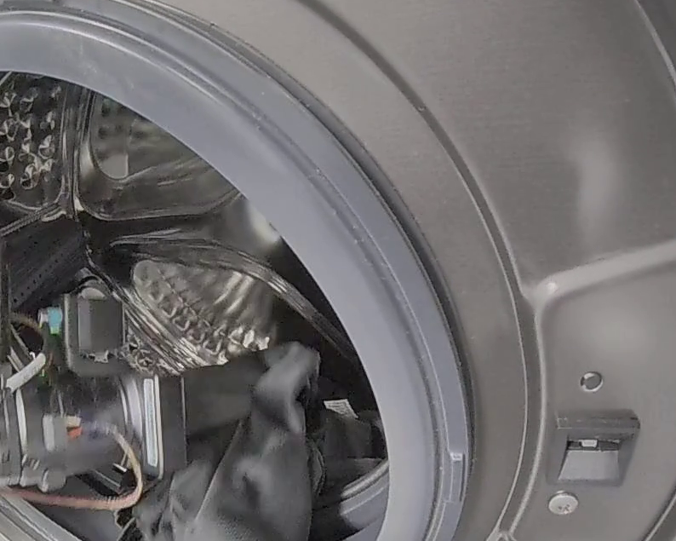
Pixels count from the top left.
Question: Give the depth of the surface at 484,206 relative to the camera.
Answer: 0.095m

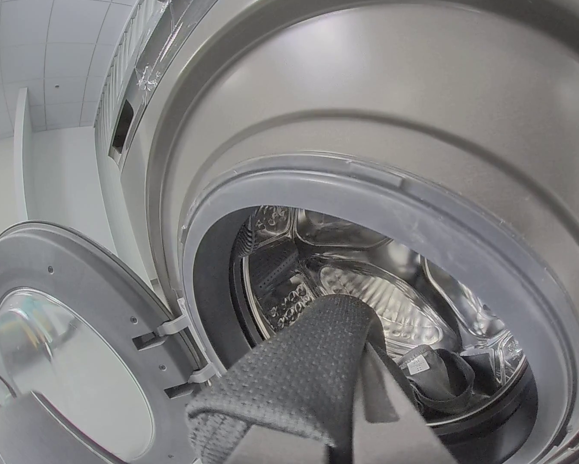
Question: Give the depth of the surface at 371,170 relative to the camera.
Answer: 0.073m

